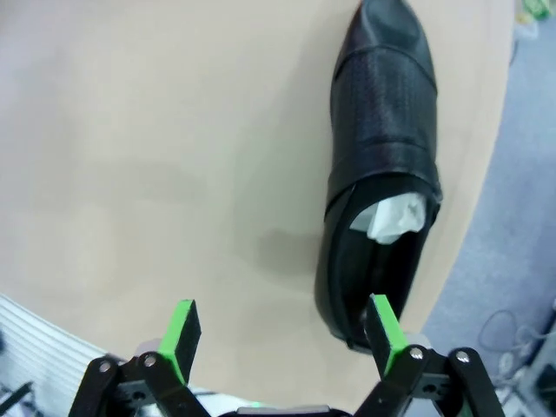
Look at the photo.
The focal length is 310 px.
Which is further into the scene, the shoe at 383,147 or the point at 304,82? The point at 304,82.
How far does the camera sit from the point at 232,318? 11.9 in.
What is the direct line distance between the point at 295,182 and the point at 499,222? 51.8 in.
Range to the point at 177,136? 10.3 in.
